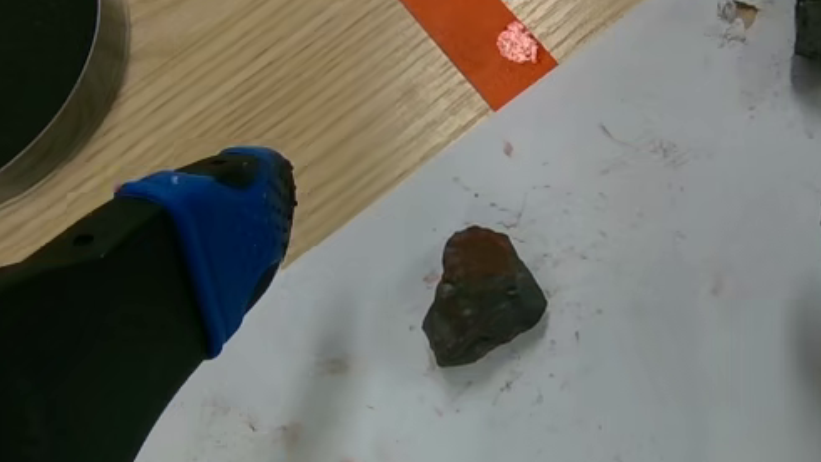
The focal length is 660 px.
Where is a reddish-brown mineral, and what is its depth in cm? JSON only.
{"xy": [482, 297], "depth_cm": 12.7}
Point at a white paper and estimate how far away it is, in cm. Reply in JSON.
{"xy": [713, 419], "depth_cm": 13.5}
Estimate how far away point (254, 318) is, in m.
0.147
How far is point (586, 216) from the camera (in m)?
0.149
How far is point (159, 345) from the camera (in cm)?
8.2
